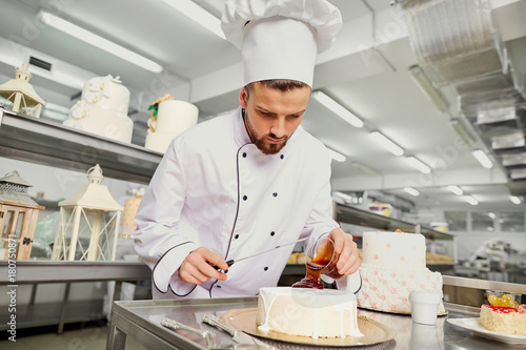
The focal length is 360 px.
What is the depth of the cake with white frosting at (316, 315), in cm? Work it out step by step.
Endpoints: (257, 309), (357, 315)
True size ≈ 19.5 cm
Size in pixels = sqrt((357 - 257)^2 + (315 - 309)^2) = 100 px
Depth = focal length * true size / size in pixels = 360 * 19.5 / 100 = 70.2 cm
